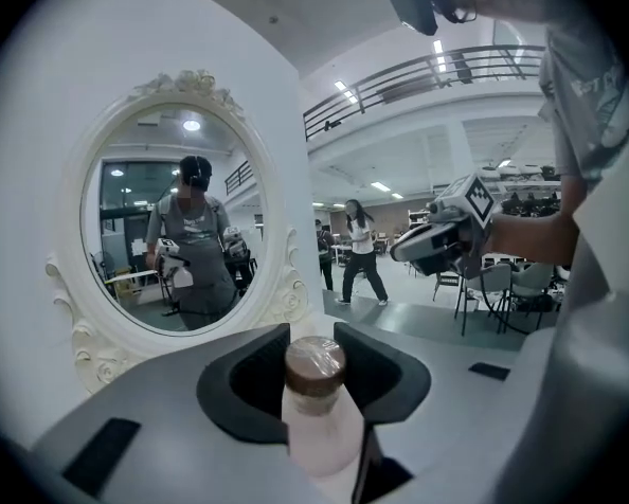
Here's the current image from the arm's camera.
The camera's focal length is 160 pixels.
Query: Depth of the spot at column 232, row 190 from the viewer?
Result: 15.1 in.
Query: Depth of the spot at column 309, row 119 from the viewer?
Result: 104.7 in.
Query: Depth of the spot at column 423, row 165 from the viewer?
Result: 110.3 in.
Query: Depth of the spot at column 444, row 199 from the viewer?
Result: 8.8 in.
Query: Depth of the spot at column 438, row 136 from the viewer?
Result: 68.2 in.
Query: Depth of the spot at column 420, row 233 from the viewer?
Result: 9.9 in.
